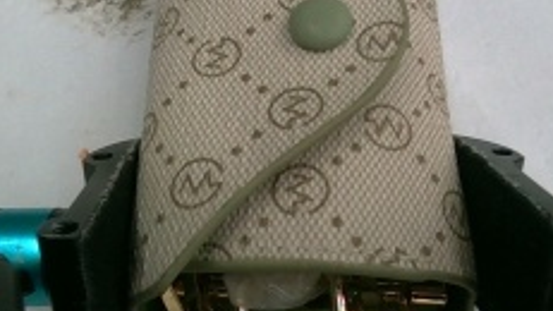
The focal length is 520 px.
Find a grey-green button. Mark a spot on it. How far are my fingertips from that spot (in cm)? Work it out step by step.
Where the fingertips would meet: at (296, 235), depth ~ 11.2 cm
Grey-green button: at (321, 22), depth ~ 8.0 cm
Forward = object depth - fingertip depth = 8.0 - 11.2 = -3.2 cm
Right of the fingertips ~ 0.1 cm
Down from the fingertips ~ -3.5 cm
Straight-line distance = sqrt(forward**2 + right**2 + down**2) = sqrt((-3.2)**2 + 0.1**2 + (-3.5)**2) = 4.7 cm
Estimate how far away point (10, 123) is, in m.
0.119
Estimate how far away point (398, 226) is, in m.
0.074
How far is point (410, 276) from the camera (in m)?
0.073
